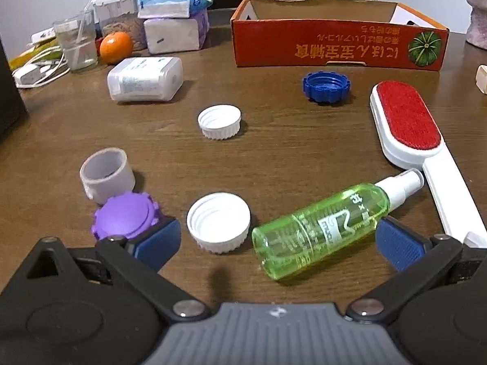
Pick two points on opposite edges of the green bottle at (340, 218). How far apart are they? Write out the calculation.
Actual size ≈ 3.1 cm
Opposite edges: (331, 196), (351, 243)
Size in the image = √((351 − 331)² + (243 − 196)²) = 51 px
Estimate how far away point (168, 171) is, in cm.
25.2
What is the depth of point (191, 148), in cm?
27.8
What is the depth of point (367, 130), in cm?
29.7
